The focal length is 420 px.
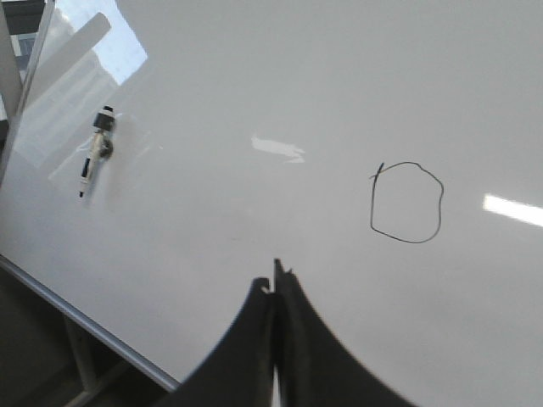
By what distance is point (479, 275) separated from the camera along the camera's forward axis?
0.367 meters

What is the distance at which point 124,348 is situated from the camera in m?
0.579

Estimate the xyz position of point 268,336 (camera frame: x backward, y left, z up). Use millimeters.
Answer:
(-82, 0, -28)

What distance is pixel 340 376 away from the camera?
68mm

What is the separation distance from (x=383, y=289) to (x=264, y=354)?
35.7 cm

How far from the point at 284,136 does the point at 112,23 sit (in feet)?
1.194

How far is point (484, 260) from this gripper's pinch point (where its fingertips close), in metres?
0.312

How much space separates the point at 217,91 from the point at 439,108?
10.54 inches

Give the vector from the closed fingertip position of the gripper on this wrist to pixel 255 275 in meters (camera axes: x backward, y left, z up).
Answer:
(-0.367, 0.018, -0.062)

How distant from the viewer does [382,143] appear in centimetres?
42.0

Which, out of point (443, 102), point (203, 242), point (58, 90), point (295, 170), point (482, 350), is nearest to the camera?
point (482, 350)

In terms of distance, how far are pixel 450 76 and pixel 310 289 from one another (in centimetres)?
25.2

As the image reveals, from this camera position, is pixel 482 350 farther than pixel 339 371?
Yes

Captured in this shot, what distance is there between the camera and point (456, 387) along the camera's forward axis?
37.0 cm

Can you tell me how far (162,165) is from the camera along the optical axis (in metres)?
0.572

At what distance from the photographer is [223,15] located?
0.535 metres

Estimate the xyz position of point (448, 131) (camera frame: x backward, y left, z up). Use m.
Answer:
(-0.389, -0.166, 0.057)

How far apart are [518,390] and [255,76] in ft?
1.336

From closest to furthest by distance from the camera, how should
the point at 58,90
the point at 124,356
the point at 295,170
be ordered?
1. the point at 295,170
2. the point at 124,356
3. the point at 58,90

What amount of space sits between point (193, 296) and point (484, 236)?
338 mm

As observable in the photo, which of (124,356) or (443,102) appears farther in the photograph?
(124,356)

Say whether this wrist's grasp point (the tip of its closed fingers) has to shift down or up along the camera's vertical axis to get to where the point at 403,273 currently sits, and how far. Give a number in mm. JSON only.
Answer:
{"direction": "down", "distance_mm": 44}

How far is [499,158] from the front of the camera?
1.204 ft

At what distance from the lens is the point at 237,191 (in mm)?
506

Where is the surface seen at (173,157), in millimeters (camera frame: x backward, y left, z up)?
(-563, 128, 49)

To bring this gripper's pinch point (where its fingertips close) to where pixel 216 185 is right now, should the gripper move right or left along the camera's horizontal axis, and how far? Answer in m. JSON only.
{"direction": "left", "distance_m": 0.068}

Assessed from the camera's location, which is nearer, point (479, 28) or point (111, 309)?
point (479, 28)
